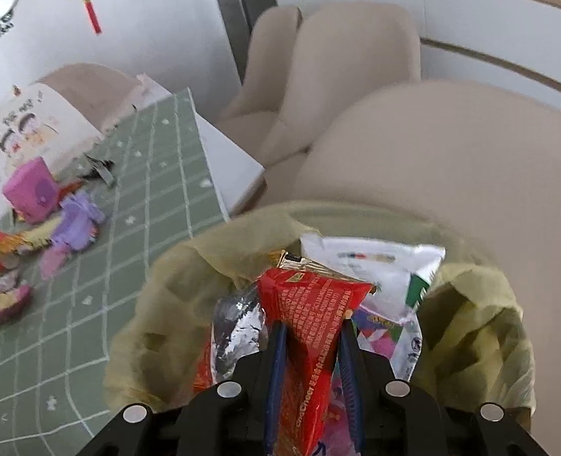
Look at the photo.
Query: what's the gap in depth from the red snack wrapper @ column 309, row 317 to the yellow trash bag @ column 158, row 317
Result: 5.0 centimetres
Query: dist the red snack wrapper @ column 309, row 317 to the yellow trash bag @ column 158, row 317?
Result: 9.7 centimetres
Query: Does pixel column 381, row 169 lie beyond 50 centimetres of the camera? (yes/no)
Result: no
